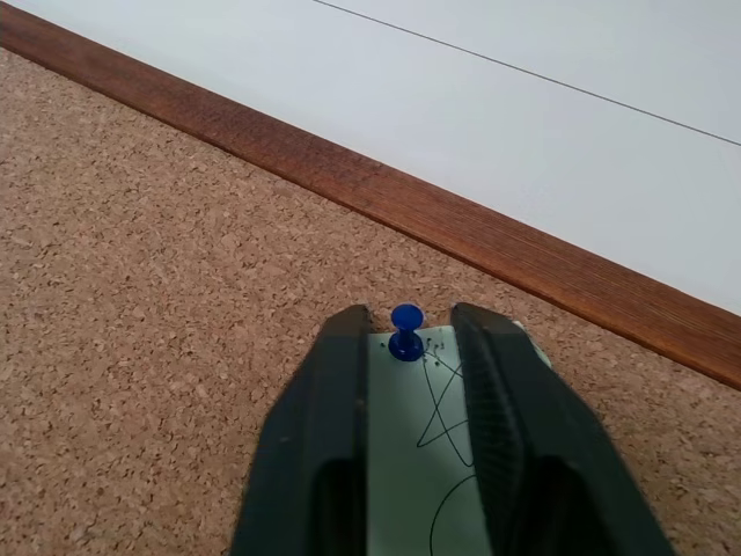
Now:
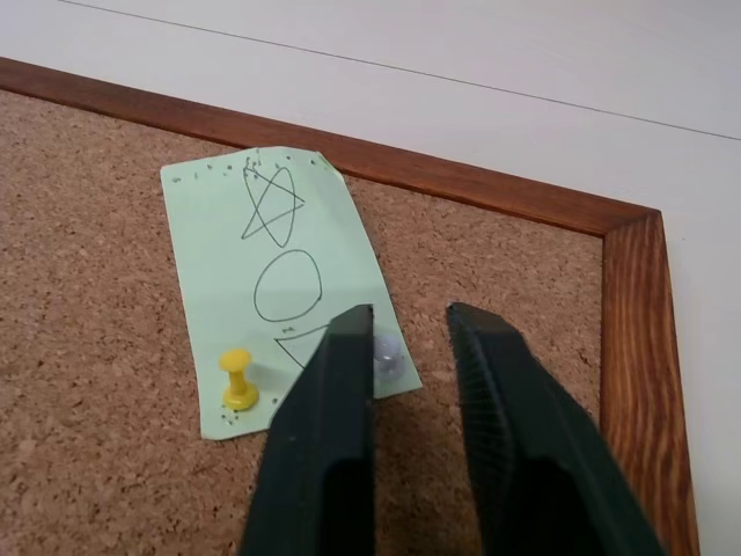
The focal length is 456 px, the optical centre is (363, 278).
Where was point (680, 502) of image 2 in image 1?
out of view
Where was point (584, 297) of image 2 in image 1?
out of view
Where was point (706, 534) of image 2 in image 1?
out of view
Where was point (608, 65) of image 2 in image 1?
out of view
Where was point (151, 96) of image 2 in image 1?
[289, 132]
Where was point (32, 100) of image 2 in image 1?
[149, 120]
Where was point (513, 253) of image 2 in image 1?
out of view
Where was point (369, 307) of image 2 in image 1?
on the gripper
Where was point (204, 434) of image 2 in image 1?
out of view
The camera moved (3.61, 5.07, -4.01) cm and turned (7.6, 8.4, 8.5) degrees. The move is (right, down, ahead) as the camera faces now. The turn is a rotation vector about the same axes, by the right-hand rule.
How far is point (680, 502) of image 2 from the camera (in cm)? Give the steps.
Match in image 1: out of view, so can't triangulate
Depth ≈ 9.1 cm
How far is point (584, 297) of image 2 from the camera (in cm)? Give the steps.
Match in image 1: out of view, so can't triangulate
Depth ≈ 12.6 cm
